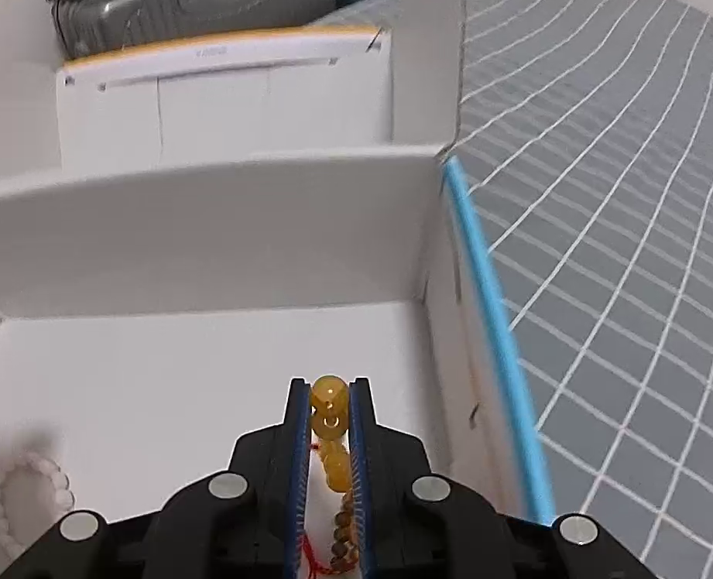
[request] Where in the image can you see a grey checked bedspread? Write "unknown" for anything that's not in the picture.
[reply] <709, 277>
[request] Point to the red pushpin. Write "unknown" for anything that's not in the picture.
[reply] unknown
